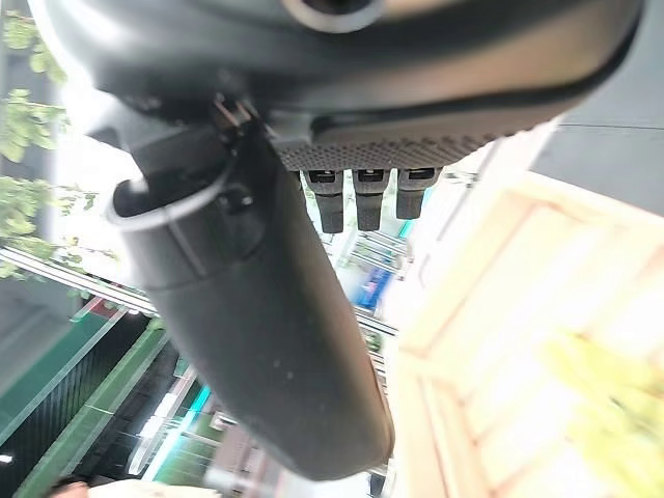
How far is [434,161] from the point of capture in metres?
0.079

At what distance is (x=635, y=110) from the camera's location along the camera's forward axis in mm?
401

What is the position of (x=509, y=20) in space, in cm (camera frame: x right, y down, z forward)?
(2.3, -3.1, 4.0)

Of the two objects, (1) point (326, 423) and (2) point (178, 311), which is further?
(1) point (326, 423)

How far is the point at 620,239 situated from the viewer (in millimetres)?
335

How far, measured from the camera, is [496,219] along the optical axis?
0.417 m

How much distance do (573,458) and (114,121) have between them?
422mm

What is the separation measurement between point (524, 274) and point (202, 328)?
47.7 centimetres

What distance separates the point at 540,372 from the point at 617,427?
4.36 inches

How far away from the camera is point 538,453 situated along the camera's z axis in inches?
13.39

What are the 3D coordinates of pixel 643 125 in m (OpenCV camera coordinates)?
(0.384, -0.165, 0.382)

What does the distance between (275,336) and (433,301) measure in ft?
1.484

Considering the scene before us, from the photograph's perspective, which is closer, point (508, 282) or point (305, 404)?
point (305, 404)

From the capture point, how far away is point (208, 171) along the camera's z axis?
0.054 meters

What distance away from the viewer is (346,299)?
0.275 feet

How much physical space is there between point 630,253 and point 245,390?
0.410 meters

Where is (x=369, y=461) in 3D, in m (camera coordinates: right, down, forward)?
(0.012, 0.066, 0.101)

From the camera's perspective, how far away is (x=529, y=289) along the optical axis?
443 millimetres

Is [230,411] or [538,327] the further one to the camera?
[538,327]

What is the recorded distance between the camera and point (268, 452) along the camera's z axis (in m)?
0.087

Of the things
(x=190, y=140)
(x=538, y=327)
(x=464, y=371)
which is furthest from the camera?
(x=464, y=371)

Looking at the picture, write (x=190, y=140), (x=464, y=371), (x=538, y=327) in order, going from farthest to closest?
1. (x=464, y=371)
2. (x=538, y=327)
3. (x=190, y=140)
